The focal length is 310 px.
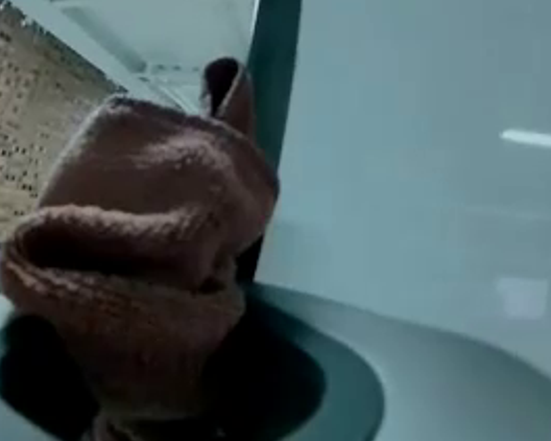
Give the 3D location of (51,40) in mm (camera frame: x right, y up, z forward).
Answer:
(-1727, 1360, 1750)

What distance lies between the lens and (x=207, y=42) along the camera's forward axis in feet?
8.34

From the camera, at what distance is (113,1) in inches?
63.94

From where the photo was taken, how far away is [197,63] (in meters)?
2.99

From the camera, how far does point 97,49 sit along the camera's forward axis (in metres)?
2.31

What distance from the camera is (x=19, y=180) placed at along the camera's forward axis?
1.92 m

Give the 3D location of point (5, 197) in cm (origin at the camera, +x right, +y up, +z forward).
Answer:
(-198.1, 3.2, 181.8)

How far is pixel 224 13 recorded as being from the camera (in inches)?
80.73

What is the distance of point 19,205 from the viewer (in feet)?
6.54

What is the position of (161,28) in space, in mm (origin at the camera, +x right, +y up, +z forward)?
(-937, 1691, 2309)

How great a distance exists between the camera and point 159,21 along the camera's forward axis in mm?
2201

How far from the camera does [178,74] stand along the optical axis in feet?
9.69
